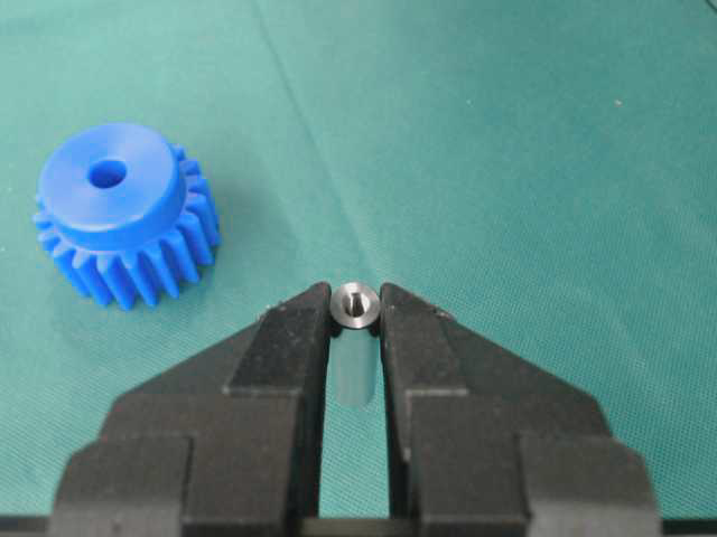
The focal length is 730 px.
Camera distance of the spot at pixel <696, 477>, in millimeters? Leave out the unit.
244
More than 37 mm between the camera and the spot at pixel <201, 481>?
Yes
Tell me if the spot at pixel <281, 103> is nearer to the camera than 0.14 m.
No
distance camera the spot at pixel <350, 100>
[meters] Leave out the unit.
0.337
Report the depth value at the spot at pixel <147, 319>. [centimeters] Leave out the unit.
28.0
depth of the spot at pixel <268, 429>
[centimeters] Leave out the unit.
8.5
